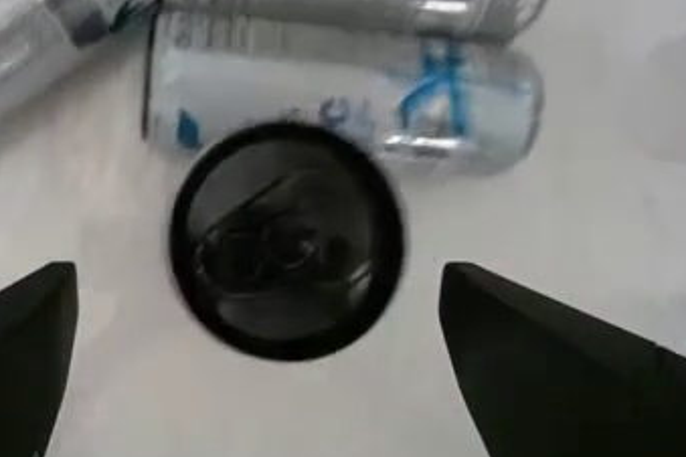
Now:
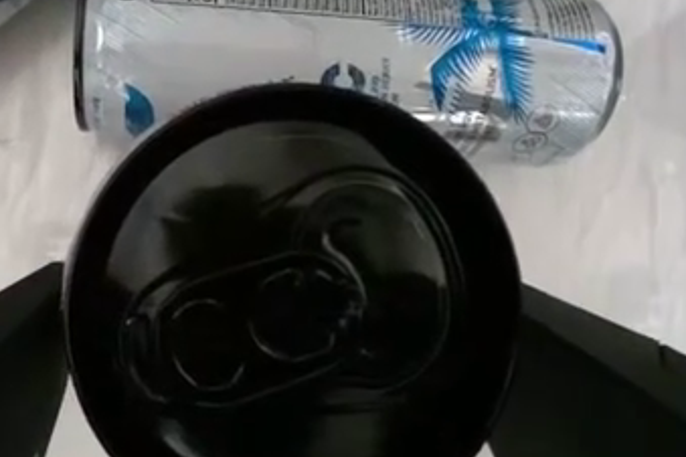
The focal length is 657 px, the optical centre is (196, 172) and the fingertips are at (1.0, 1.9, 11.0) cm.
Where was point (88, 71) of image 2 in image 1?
[153, 99]
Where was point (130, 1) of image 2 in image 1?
[185, 49]
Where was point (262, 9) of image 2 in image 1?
[280, 57]
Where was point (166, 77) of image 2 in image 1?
[209, 105]
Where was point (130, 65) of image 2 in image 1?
[183, 96]
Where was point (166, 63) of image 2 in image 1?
[209, 95]
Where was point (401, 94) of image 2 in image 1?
[377, 122]
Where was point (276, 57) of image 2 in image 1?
[289, 92]
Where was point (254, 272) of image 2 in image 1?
[264, 221]
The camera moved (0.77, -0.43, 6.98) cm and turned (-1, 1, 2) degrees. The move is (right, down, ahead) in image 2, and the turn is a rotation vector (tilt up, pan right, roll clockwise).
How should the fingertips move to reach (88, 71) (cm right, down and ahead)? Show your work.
In image 1: (153, 99)
Lens distortion: small
Without the rotation = (153, 99) rotated by (1, -1, -2) degrees = (139, 89)
Disparity in x = 139 - 88 = 51 px
Pixels from centre = 139 - 196 = -57 px
Depth = (focal length * move right - pixels from centre * move ahead) / disparity = (657 * 0.77 - (-57) * 6.98) / 51 = (505.89 - (-397.86)) / 51 = 903.75 / 51 = 17.7 cm
Right of the camera = (x - centre x) * depth / focal length = (88 - 196) * 17.7 / 657 = -2.9 cm
Down from the camera = (y - centre y) * depth / focal length = (71 - 172) * 17.7 / 657 = -2.7 cm
From the fingertips = (right, down, depth) - fingertips = (-2.9, -2.7, 17.7) - (1.0, 1.9, 11.0) = (-3.9, -4.6, 6.7) cm
Is that point where the fingertips would close? no
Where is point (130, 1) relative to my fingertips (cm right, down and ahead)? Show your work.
In image 1: (185, 49)
Lens distortion: small
Without the rotation = (185, 49) rotated by (1, -1, -2) degrees = (169, 38)
Disparity in x = 169 - 130 = 39 px
Pixels from centre = 169 - 196 = -27 px
Depth = (focal length * move right - pixels from centre * move ahead) / disparity = (657 * 0.77 - (-27) * 6.98) / 39 = (505.89 - (-188.46)) / 39 = 694.35 / 39 = 17.8 cm
Right of the camera = (x - centre x) * depth / focal length = (130 - 196) * 17.8 / 657 = -1.8 cm
Down from the camera = (y - centre y) * depth / focal length = (1 - 172) * 17.8 / 657 = -4.6 cm
From the fingertips = (right, down, depth) - fingertips = (-1.8, -4.6, 17.8) - (1.0, 1.9, 11.0) = (-2.8, -6.5, 6.8) cm
Is that point where the fingertips would close? no
